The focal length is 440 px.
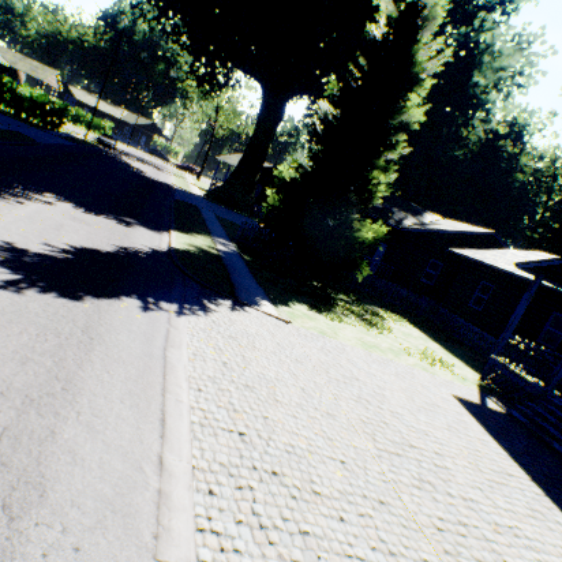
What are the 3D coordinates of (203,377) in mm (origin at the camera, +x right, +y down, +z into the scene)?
(-1281, 1582, 7157)

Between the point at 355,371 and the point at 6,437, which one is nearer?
the point at 6,437

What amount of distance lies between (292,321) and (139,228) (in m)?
7.28

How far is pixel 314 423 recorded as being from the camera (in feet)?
24.2

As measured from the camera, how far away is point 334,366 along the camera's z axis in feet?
35.7

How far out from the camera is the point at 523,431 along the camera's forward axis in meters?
12.7

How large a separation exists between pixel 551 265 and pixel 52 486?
1618 centimetres

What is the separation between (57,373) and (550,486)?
32.8 ft

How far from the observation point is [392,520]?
580cm

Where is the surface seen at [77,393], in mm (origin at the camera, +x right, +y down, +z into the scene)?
(-2538, 1396, 5333)

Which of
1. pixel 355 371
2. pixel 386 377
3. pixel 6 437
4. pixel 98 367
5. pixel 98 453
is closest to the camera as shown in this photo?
pixel 6 437

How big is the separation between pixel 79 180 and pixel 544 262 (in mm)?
20119

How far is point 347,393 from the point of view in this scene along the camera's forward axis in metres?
9.49

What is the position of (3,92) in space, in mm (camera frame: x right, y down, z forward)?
(-27060, -18370, 41073)

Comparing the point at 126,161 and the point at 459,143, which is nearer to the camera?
the point at 126,161

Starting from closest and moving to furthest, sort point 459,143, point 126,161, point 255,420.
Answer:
point 255,420 < point 126,161 < point 459,143

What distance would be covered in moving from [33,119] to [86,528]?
48.0m

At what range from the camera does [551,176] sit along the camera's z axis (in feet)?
162

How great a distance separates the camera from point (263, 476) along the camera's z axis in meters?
5.39

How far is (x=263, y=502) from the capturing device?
4961mm

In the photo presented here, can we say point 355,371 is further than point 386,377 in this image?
No

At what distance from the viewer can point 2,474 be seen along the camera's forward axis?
3.79 metres

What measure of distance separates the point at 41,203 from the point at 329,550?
1301 centimetres
